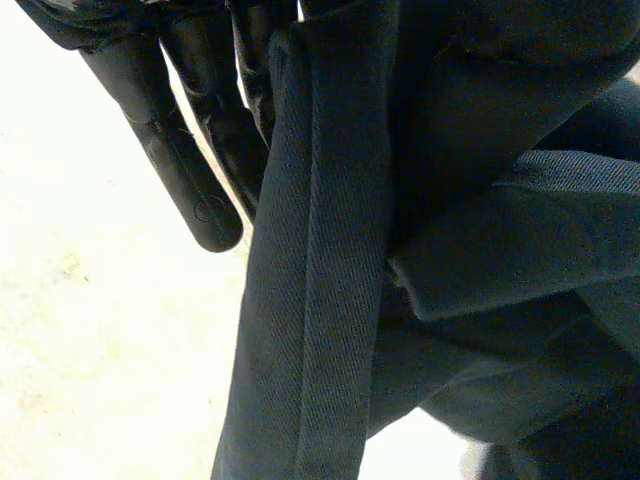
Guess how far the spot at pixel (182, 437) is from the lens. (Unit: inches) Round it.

25 inches.

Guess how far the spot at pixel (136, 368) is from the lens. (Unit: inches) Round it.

24 inches.

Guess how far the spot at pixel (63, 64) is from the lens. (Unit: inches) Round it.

24 inches.

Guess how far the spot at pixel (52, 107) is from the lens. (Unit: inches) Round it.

24 inches.

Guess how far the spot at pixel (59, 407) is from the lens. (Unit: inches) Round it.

23 inches.

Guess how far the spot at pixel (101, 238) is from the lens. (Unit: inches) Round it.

24 inches.

